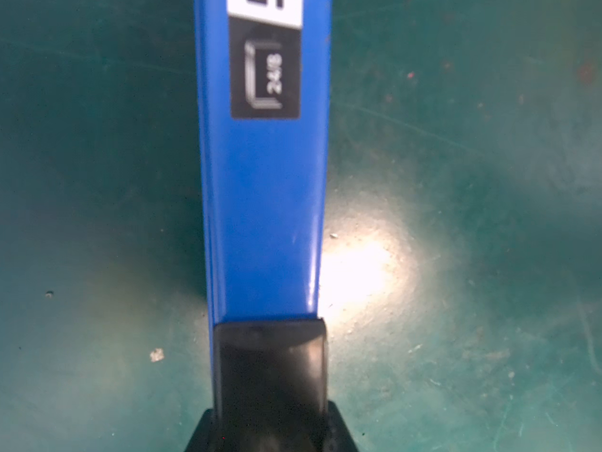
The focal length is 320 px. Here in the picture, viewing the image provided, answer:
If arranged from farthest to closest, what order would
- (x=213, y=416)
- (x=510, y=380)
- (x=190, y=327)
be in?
(x=510, y=380) > (x=190, y=327) > (x=213, y=416)

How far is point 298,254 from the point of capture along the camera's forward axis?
7.1 cm

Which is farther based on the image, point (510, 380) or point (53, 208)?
point (510, 380)

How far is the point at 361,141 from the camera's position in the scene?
104mm

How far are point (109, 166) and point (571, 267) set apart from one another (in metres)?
0.168

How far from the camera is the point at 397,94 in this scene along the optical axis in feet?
0.333

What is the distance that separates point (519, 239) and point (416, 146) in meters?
0.053

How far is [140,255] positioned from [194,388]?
0.189ft

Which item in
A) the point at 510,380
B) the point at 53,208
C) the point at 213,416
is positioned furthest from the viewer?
the point at 510,380

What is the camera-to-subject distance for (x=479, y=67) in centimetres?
10.3

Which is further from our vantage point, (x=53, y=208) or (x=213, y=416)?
(x=53, y=208)

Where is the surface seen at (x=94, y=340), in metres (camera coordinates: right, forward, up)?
(-0.078, 0.113, -0.040)

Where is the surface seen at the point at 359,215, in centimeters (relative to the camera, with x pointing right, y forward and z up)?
(1.9, 11.3, 0.3)

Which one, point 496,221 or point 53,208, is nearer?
point 53,208

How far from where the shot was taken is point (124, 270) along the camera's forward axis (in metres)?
0.106

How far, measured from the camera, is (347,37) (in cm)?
9.4

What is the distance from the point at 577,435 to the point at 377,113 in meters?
0.175

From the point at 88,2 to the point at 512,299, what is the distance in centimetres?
16.9

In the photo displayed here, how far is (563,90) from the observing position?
10.9 centimetres

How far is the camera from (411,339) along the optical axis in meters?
0.134

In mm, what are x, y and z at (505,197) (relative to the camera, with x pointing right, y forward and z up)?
(69, 119, 9)

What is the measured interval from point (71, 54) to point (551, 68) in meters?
0.140

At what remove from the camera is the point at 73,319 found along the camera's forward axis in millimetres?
109
